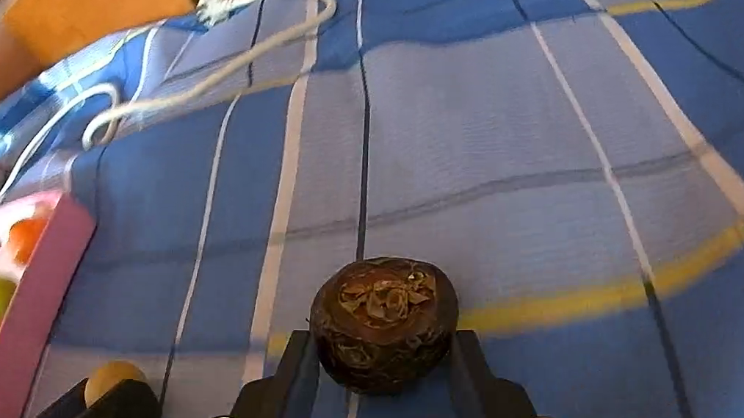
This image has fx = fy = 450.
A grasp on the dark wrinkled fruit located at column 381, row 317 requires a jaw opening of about 4 cm.
